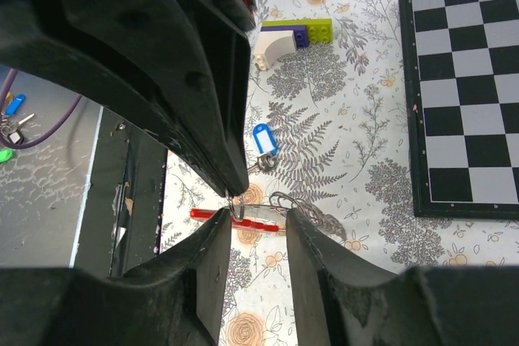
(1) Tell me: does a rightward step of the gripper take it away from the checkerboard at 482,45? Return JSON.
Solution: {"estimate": false}
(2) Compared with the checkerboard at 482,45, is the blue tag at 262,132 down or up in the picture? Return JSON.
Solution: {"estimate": "down"}
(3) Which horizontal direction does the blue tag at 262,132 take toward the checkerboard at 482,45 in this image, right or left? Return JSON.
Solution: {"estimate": "right"}
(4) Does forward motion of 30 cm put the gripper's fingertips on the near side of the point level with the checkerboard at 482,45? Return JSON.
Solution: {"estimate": false}
